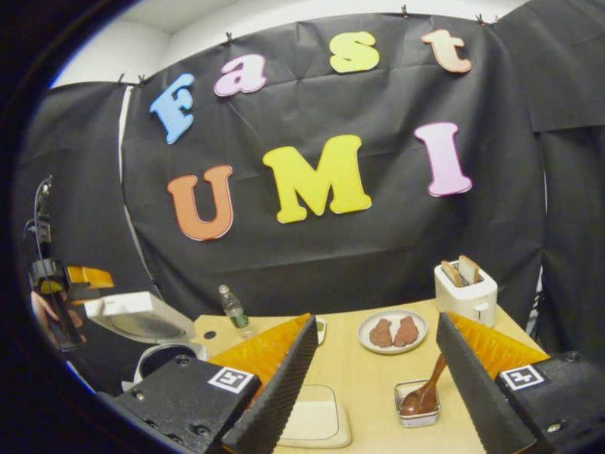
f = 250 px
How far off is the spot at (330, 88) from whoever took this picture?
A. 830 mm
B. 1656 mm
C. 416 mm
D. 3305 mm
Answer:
A
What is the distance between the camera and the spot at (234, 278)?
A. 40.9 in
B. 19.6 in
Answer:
A
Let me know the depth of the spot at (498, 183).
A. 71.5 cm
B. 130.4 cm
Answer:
A
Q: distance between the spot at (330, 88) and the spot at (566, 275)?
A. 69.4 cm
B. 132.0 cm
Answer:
B
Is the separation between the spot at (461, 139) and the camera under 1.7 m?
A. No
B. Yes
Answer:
B
